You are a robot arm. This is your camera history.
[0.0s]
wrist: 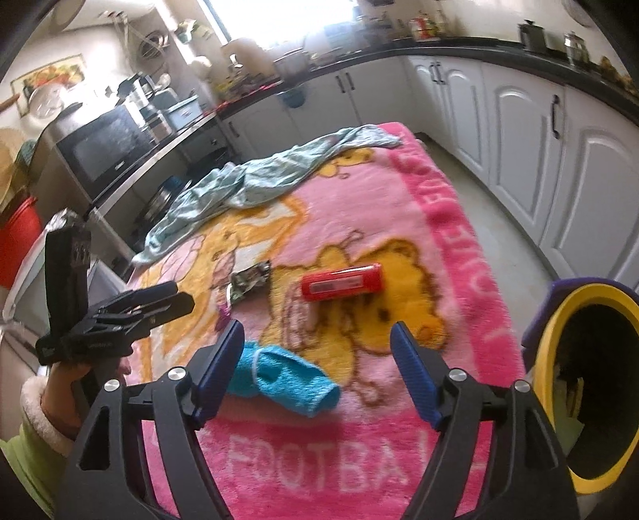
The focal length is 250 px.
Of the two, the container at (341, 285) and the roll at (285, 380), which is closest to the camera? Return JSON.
{"answer": "roll"}
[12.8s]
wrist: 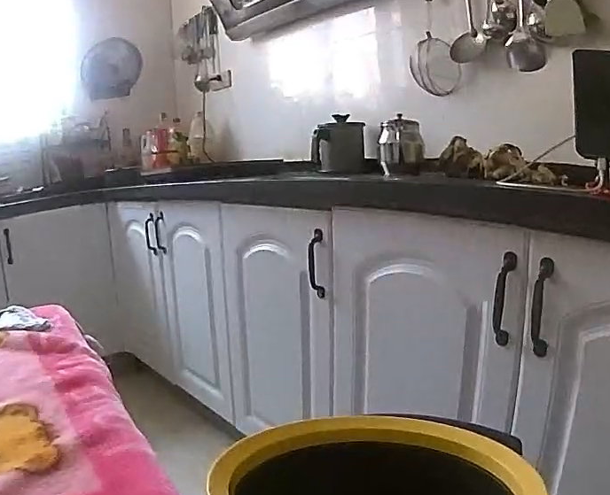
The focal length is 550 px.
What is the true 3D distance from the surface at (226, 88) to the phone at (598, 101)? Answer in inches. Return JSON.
{"answer_in": 70.0}
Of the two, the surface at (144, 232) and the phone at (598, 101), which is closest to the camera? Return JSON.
{"answer": "phone at (598, 101)"}
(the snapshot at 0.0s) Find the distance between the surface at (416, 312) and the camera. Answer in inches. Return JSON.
{"answer_in": 8.8}
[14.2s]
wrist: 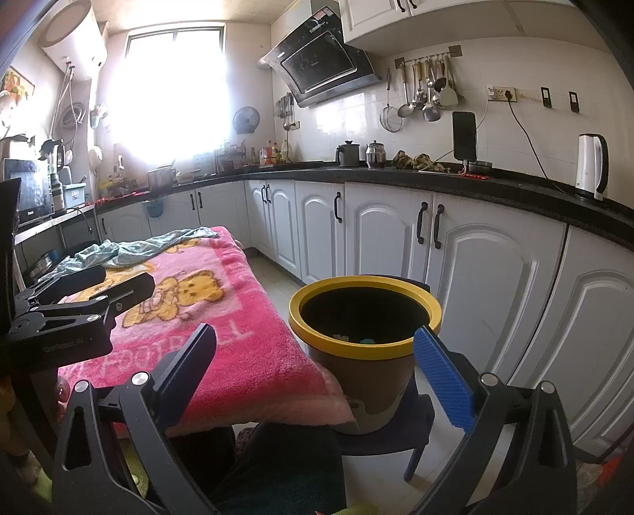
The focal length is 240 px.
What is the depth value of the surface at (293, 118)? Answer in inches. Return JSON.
{"answer_in": 79.2}
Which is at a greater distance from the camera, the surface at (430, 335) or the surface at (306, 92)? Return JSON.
{"answer": "surface at (306, 92)"}
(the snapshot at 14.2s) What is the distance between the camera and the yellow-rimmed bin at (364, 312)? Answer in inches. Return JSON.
{"answer_in": 20.9}
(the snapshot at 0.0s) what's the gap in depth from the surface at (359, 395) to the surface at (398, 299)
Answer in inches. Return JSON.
{"answer_in": 2.0}
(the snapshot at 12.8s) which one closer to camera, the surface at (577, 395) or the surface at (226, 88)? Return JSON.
{"answer": "surface at (577, 395)"}
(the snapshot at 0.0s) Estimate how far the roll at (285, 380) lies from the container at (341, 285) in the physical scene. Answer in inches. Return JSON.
{"answer_in": 4.4}
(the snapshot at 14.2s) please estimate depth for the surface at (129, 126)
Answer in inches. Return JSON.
{"answer_in": 58.9}
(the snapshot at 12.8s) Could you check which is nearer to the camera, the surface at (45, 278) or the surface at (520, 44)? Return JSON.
{"answer": "surface at (520, 44)"}
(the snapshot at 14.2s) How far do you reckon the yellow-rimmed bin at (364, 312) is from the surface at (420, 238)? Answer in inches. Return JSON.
{"answer_in": 12.2}
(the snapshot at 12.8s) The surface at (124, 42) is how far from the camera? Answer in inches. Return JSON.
{"answer_in": 93.6}
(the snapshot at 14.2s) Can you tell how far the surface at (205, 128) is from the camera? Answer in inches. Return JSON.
{"answer_in": 77.0}
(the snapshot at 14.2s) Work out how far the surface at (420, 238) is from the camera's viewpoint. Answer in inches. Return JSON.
{"answer_in": 26.7}
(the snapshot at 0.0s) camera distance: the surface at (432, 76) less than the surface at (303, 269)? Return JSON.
{"answer": false}
